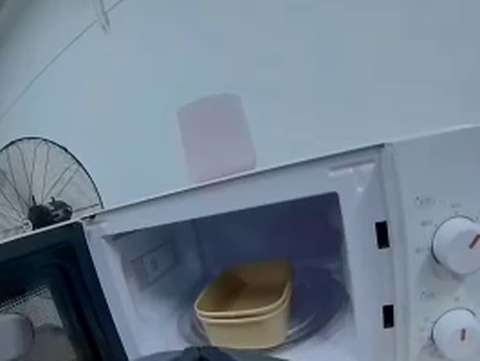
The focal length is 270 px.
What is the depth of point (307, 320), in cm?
33.2
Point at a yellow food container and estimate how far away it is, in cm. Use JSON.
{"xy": [242, 302], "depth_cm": 40.2}
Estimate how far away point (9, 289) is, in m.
0.258
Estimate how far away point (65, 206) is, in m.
1.284
